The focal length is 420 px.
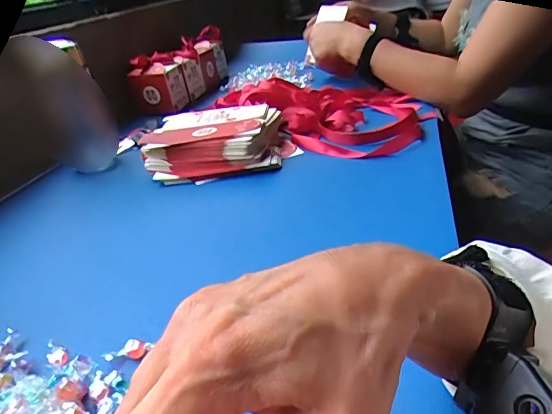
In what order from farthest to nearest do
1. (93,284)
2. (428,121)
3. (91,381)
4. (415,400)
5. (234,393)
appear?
(428,121)
(93,284)
(91,381)
(415,400)
(234,393)

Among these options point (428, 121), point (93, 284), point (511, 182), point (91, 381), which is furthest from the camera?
point (511, 182)

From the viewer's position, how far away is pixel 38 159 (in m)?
0.691

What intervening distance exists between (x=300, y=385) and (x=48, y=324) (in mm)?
526

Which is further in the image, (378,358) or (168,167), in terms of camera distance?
(168,167)

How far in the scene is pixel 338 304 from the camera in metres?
0.136

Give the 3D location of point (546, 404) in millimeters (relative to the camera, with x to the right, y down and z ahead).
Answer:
(106, 77, 155)

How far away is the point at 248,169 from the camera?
58.2 centimetres

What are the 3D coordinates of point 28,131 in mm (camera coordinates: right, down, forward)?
(-374, -115, 659)

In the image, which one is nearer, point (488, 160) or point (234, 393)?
point (234, 393)

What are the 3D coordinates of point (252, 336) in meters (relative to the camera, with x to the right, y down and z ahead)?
(-0.007, 0.040, 0.128)

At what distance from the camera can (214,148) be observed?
1.932 ft

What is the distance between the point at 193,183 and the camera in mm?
590

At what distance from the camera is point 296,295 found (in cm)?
13.9

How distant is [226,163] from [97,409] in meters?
0.357

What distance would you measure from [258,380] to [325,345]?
0.023 metres

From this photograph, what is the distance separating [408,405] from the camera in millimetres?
207

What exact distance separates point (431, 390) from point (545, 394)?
0.191 feet

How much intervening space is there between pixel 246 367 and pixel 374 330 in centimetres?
4.3

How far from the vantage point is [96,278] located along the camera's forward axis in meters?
0.572

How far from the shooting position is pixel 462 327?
0.180 m

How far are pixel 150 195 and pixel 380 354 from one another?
50.6 centimetres

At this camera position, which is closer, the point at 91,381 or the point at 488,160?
the point at 91,381
